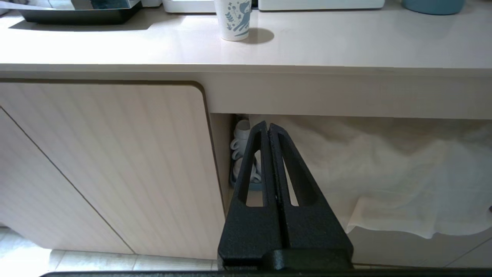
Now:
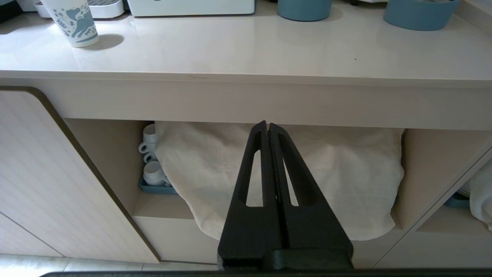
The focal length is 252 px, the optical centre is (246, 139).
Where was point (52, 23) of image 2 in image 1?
[182, 18]
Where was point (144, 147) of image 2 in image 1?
[236, 143]
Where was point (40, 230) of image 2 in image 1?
[123, 227]
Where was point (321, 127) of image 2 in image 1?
[426, 122]
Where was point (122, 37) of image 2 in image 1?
[269, 31]
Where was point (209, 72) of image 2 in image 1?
[396, 65]
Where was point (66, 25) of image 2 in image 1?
[233, 18]
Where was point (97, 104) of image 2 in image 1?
[257, 98]
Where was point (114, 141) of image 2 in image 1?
[223, 137]
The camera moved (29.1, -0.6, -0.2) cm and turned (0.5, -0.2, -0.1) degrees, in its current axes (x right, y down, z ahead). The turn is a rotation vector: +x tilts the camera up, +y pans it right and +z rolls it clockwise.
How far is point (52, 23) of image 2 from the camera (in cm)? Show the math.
Same point in image 1: (182, 18)
Lens distortion: small
With the camera's turn undone = (182, 18) rotated by (-0.5, 0.2, 0.1) degrees = (183, 21)
Shift in x = 183 − 52 = 131 px
Pixels from centre = 183 − 246 = -63 px
Depth = (focal length × move right − pixels from centre × move ahead) / shift = (252 × 29.1 − (-63) × (-0.2)) / 131 = (7333.2 − 12.6) / 131 = 7320.6 / 131 = 55.9 cm
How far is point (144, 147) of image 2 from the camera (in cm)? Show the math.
Same point in image 1: (236, 143)
Lens distortion: small
With the camera's turn undone = (236, 143) rotated by (-0.5, 0.2, 0.1) degrees = (237, 145)
Shift in x = 237 − 144 = 93 px
Pixels from centre = 237 − 246 = -9 px
Depth = (focal length × move right − pixels from centre × move ahead) / shift = (252 × 29.1 − (-9) × (-0.2)) / 93 = (7333.2 − 1.8) / 93 = 7331.4 / 93 = 78.8 cm
